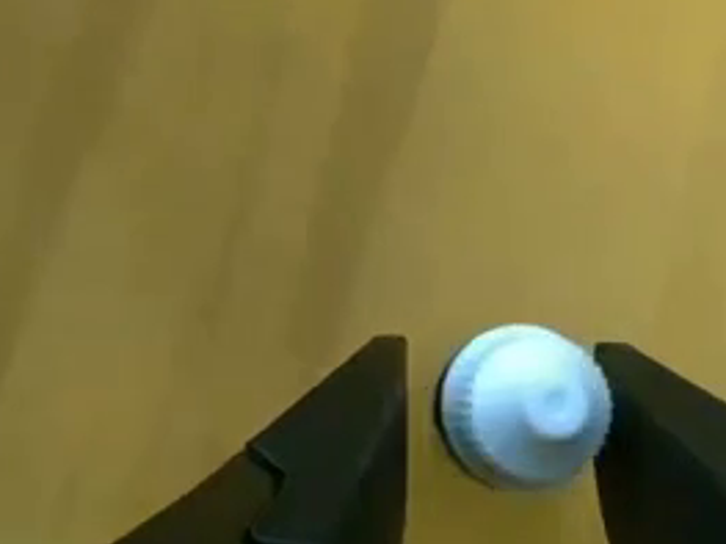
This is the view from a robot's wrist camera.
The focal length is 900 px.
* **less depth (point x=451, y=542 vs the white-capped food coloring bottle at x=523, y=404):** the white-capped food coloring bottle at x=523, y=404
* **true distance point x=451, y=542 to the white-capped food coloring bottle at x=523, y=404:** 2 inches
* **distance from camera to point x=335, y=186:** 5 inches
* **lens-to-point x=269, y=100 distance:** 5 inches
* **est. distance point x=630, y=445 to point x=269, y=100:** 3 inches
